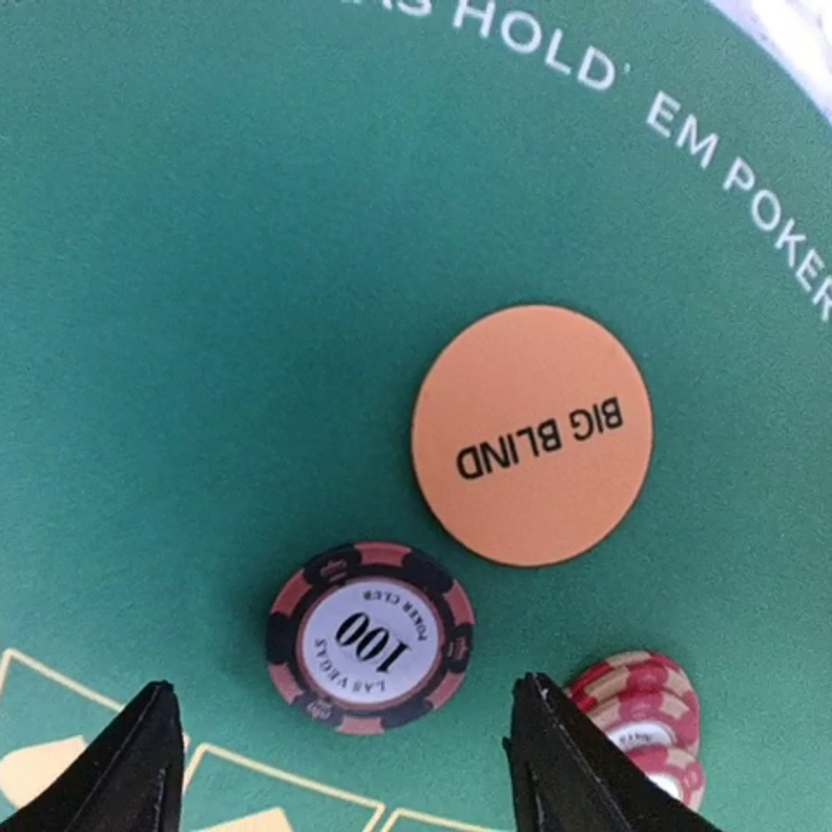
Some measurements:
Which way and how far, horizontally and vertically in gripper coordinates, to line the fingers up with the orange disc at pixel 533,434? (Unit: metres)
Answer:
0.035 metres right, then 0.036 metres up
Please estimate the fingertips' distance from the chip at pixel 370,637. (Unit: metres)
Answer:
0.017 metres
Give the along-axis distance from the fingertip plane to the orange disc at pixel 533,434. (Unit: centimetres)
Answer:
3.4 centimetres
